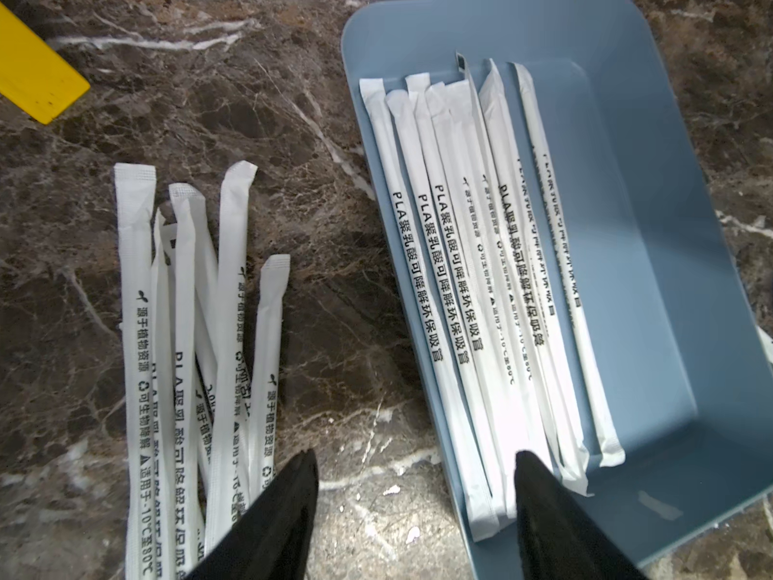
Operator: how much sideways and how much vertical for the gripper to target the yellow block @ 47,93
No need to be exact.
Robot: I'd say 7 inches left and 4 inches up.
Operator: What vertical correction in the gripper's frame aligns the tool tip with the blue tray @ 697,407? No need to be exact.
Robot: It's 3 inches down.
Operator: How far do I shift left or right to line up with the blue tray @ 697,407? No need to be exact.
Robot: Something like 7 inches right.
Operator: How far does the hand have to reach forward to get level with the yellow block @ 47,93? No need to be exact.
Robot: Roughly 5 inches ahead of the tips.
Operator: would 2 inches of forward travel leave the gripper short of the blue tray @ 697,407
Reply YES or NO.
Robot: YES
